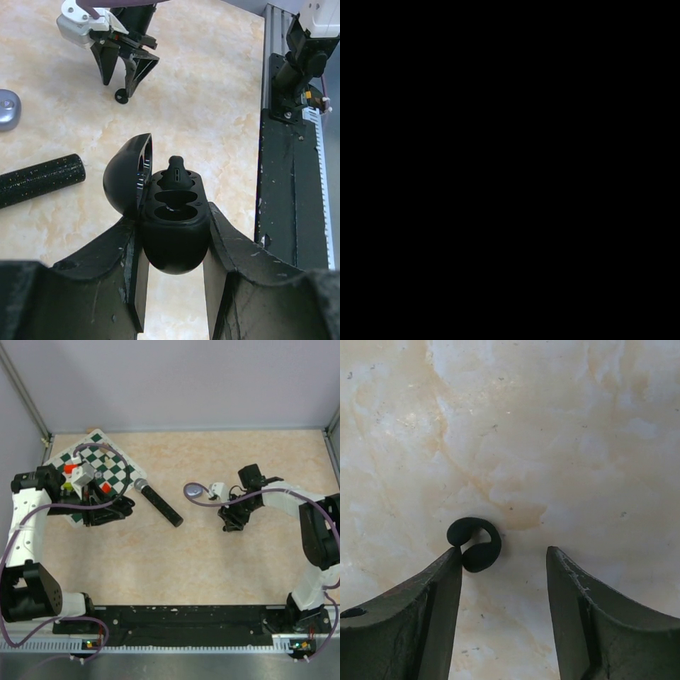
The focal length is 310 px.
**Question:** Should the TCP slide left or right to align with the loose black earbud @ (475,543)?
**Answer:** left

